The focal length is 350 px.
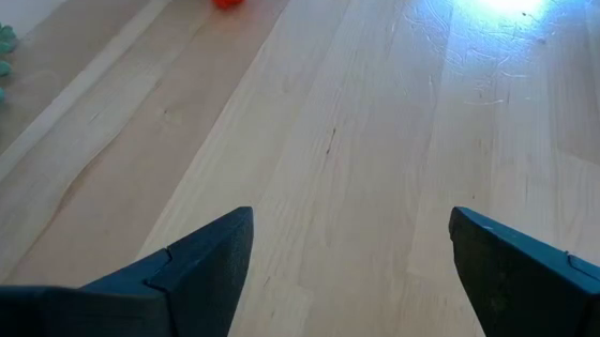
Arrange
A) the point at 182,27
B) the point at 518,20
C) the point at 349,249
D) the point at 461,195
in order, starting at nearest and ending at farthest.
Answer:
the point at 349,249 → the point at 461,195 → the point at 182,27 → the point at 518,20

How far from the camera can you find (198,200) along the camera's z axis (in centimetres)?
19.7

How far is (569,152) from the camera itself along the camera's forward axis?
264mm

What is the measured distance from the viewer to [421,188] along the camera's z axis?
0.23 metres

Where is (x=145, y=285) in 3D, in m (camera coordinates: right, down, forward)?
(-0.027, 0.020, 0.061)

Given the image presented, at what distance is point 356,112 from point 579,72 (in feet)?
0.77

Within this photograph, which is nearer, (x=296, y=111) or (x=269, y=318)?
(x=269, y=318)

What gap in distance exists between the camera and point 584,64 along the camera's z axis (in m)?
0.32

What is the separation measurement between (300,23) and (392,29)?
0.272ft

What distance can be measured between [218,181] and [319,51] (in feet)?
0.45

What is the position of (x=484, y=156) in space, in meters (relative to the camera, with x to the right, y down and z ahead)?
(0.136, -0.009, 0.249)

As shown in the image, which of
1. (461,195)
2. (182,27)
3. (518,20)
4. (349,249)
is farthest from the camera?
(518,20)

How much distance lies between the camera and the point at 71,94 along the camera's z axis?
0.21 metres

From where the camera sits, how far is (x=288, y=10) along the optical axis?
289mm

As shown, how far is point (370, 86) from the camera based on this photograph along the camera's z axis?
26.3cm

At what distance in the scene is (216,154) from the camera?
0.21 m

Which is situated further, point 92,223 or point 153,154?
point 153,154

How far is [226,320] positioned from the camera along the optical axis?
89 millimetres

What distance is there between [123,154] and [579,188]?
1.032 feet

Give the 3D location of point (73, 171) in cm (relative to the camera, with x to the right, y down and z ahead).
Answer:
(-12.4, 0.2, 19.3)

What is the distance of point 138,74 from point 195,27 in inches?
2.36

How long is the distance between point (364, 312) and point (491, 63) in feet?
0.80

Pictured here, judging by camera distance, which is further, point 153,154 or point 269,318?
point 153,154
